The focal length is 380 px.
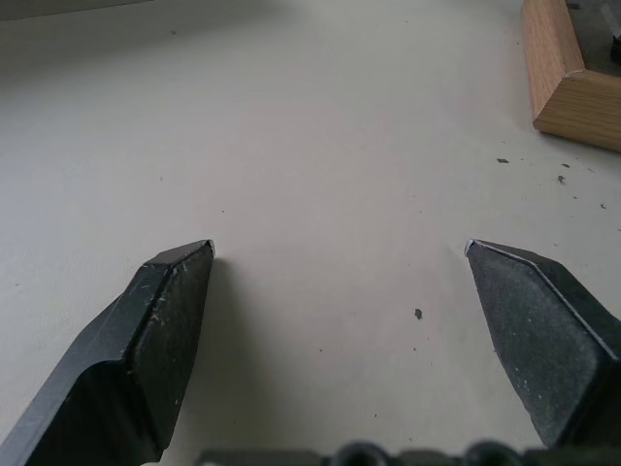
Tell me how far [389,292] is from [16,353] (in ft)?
0.304

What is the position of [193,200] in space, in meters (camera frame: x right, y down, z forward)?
(-0.037, -0.011, 0.120)

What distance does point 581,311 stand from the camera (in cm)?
6.5

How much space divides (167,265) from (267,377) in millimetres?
35

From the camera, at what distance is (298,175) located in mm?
131

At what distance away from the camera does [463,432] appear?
8.7cm

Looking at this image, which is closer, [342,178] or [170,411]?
[170,411]

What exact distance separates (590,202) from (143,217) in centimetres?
15.7

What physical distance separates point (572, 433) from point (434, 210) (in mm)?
77

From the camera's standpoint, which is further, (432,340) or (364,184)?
(364,184)

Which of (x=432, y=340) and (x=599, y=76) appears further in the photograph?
(x=599, y=76)

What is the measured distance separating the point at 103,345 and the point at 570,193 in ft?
0.520

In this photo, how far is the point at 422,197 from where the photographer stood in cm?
13.1

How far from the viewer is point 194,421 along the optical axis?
0.080 m

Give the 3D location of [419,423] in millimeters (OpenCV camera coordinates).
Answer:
(25, 44, 87)

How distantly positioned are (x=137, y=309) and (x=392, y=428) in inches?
2.34

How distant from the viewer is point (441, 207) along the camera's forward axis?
0.129 metres

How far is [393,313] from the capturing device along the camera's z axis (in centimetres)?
10.4

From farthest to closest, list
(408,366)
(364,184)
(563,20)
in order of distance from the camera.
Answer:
(563,20) → (364,184) → (408,366)

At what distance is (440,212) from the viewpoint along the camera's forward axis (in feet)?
0.419

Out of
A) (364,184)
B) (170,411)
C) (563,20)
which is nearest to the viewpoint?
(170,411)

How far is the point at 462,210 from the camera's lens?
0.129m

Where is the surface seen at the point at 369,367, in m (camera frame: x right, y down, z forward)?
(0.014, 0.033, 0.094)
